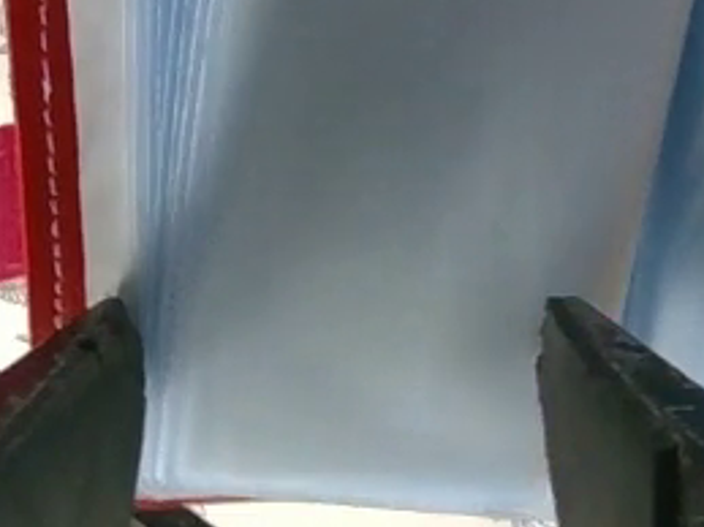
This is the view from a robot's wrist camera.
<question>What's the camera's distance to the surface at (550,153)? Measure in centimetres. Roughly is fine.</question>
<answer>13</answer>
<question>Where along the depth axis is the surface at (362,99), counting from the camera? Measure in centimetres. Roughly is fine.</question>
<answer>13</answer>
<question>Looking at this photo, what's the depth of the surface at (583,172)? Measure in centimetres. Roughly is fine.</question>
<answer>13</answer>
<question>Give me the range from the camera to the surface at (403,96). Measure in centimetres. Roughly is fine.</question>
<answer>13</answer>
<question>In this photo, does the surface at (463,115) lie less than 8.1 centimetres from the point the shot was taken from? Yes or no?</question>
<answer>No</answer>
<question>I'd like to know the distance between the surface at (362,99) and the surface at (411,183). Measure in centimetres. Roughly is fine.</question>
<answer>1</answer>
